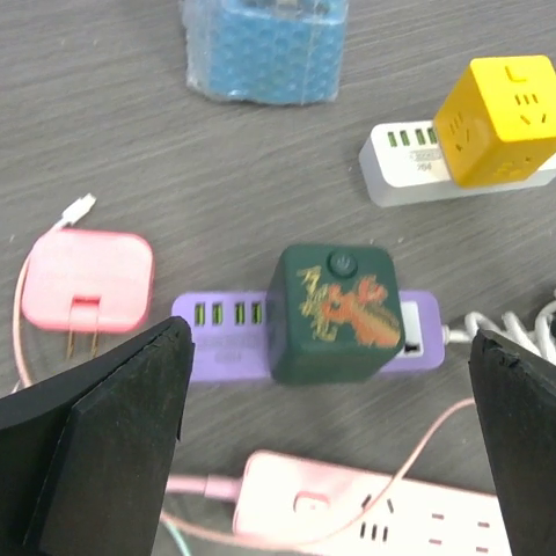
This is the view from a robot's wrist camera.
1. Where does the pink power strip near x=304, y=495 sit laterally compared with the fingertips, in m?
0.017 to the left
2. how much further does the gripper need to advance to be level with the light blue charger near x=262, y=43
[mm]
235
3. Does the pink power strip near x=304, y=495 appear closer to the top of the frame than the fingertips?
no
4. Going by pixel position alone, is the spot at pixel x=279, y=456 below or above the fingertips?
below
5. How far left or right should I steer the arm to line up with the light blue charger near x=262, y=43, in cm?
4.7 to the left
